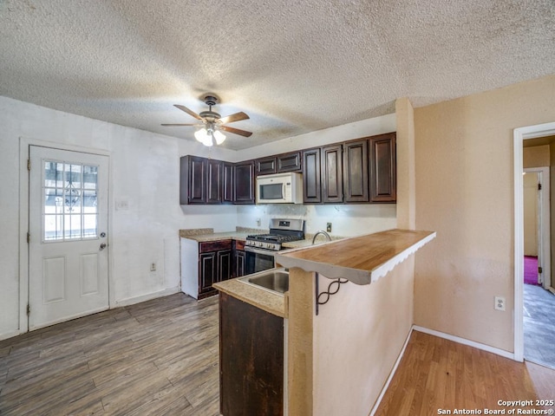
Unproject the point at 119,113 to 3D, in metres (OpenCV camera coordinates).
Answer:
(-1.95, -1.16, 2.81)

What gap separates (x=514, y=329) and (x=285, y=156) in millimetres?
3096

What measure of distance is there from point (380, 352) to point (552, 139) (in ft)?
13.6

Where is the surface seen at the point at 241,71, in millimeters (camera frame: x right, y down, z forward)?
(-301, -1141, 1906)

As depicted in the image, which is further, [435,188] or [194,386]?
[435,188]

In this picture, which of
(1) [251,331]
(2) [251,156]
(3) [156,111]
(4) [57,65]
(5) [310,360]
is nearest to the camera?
(5) [310,360]

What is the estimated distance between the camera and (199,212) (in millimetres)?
4105

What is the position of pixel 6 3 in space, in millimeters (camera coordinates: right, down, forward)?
(-1496, -1132, 1260)

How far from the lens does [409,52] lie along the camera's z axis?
1.67 m

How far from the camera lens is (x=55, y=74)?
1.97 m

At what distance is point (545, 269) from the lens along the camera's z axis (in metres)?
3.61

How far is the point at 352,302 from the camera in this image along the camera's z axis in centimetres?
125

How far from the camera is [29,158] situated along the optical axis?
2555mm

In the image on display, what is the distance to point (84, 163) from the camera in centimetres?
293

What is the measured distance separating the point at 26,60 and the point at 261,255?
2.91m

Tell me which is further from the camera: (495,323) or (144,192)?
(144,192)

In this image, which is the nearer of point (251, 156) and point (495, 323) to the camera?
point (495, 323)

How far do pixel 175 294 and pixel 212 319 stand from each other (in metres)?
1.19

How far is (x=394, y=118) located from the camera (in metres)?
2.78

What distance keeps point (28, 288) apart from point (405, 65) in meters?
4.37

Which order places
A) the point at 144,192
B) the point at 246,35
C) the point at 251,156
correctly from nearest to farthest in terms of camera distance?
the point at 246,35
the point at 144,192
the point at 251,156

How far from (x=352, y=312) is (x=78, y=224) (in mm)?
3381

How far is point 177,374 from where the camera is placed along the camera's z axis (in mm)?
1890
